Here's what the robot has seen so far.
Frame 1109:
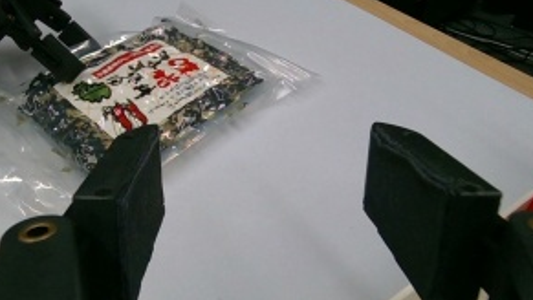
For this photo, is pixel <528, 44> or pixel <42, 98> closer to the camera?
Pixel <42, 98>
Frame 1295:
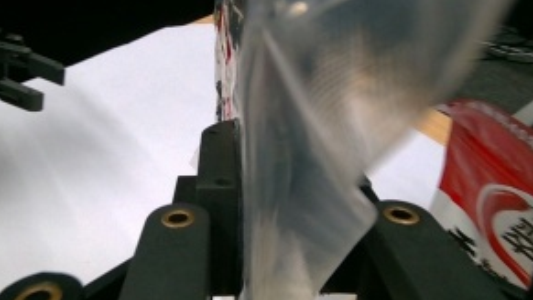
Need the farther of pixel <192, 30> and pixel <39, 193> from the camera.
Pixel <192, 30>
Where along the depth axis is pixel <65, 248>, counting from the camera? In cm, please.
38.6 cm
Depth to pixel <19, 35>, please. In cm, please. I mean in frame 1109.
29.7 cm
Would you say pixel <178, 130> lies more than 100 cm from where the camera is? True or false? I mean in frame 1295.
False
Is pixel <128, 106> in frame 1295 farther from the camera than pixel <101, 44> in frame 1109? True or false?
True
